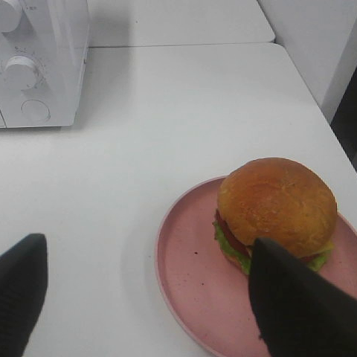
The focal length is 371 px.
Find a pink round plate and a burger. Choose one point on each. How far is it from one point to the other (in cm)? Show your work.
Pink round plate: pixel (192, 271), depth: about 36.7 cm
Burger: pixel (276, 204), depth: about 30.4 cm
Difference across the image: about 9.5 cm
Depth difference = 36.7 - 30.4 = 6.3 cm
Straight-line distance = sqrt(difference across the image^2 + depth difference^2) = sqrt(9.5^2 + 6.3^2) = 11.4 cm
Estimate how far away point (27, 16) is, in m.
0.395
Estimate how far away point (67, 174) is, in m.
0.466
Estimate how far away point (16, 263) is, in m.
0.098
